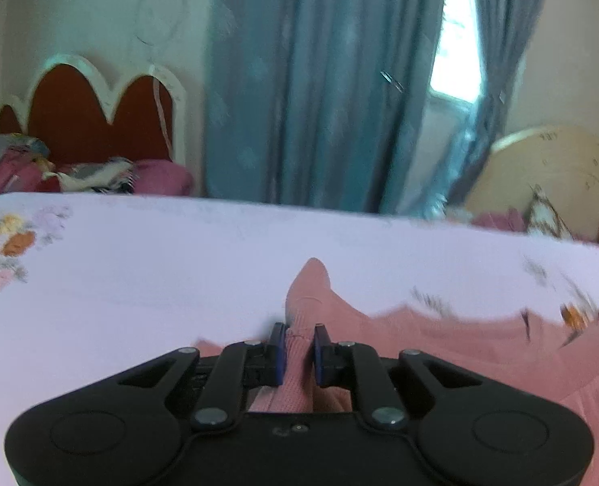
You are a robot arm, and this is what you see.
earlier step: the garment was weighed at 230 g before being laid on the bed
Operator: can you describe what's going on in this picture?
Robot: a black gripper is over a white surface with floral prints, with a crumpled salmon-pink garment in front of it. behind that are blue-grey curtains by a bright window, a reddish-brown headboard with a cream edge on the left and a rounded cream panel on the right. some fabrics are piled near the headboard.
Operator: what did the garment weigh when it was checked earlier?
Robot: it weighed 230 g.
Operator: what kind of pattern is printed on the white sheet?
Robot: scattered flowers and leaves
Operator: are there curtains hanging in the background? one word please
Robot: yes
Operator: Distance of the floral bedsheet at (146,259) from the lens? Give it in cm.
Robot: 29.7
